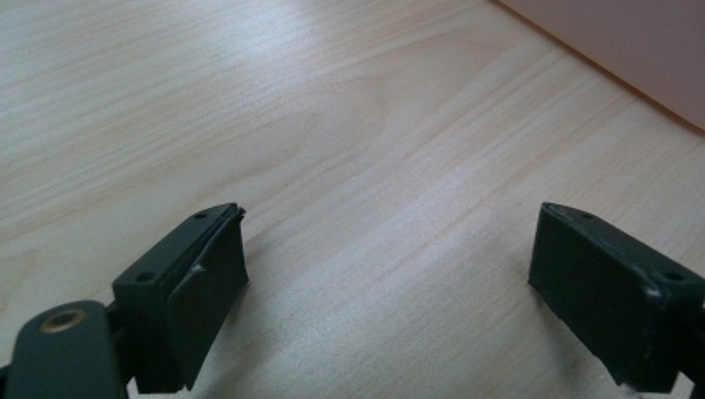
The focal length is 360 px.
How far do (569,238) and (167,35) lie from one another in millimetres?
164

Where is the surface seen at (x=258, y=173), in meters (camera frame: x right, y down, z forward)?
(-0.031, -0.009, 0.119)

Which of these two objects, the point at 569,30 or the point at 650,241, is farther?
the point at 569,30

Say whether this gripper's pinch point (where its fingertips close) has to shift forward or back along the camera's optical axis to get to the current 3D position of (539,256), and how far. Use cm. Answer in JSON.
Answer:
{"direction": "back", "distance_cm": 2.7}

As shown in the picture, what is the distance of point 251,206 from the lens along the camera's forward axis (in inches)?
4.45

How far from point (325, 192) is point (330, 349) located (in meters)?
0.047

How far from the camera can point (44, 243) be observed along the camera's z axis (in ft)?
0.349

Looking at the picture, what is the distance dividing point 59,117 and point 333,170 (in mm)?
102

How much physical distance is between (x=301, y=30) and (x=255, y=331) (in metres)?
0.122

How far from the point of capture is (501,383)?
9.0 centimetres

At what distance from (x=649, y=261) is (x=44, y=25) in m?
0.222

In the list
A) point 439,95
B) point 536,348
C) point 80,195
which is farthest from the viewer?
point 439,95

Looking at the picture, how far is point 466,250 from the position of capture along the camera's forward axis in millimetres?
107

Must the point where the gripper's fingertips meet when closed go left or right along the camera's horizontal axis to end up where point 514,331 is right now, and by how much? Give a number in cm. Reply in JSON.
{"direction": "right", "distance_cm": 3.4}

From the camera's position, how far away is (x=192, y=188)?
0.116 metres

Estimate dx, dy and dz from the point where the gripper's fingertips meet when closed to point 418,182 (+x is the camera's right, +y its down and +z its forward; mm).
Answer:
(12, -13, 4)

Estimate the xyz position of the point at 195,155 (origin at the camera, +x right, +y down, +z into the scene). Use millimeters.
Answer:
(-53, -15, 122)

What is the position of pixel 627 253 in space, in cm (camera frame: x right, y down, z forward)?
(4.9, 1.0, 6.4)

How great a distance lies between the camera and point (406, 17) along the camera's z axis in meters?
0.158

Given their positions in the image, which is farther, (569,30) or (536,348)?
(569,30)

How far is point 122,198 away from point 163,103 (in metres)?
0.040

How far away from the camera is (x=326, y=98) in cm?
13.5

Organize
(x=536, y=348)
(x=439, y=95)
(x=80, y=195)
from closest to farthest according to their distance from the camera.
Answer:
(x=536, y=348)
(x=80, y=195)
(x=439, y=95)

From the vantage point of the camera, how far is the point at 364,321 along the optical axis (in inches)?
3.81

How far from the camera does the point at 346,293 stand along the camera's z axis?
10.0 centimetres

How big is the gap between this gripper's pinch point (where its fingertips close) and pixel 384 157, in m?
0.024

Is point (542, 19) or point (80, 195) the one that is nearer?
point (80, 195)
